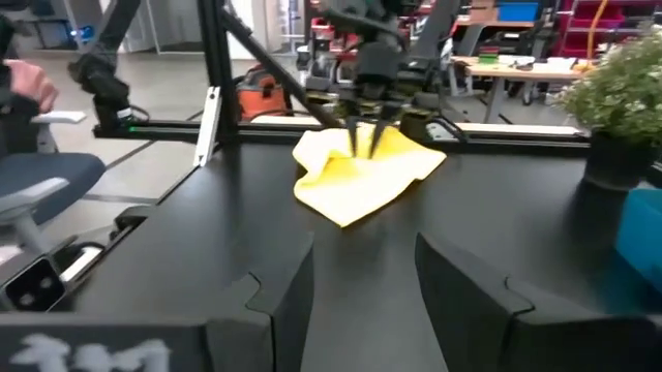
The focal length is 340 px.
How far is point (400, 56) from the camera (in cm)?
40.2
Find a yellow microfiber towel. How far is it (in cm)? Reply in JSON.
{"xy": [348, 185], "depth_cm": 48.3}
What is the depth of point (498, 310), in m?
0.062
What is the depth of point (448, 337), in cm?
8.2
